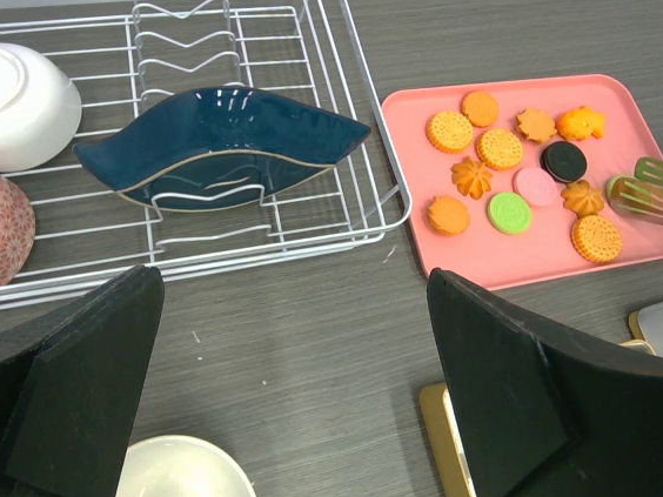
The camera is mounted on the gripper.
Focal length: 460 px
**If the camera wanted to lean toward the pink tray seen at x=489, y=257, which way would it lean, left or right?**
right

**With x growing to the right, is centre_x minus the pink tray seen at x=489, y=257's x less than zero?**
yes

